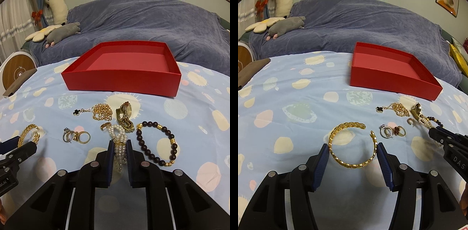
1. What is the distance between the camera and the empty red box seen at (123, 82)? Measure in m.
0.189
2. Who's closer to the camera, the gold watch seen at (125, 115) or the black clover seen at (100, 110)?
gold watch
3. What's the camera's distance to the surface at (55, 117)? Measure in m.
0.193
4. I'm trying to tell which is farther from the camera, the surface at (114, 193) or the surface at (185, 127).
surface at (185, 127)
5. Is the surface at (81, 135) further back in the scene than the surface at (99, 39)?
No
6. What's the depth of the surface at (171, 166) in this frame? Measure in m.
0.113
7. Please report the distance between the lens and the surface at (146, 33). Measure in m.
0.605
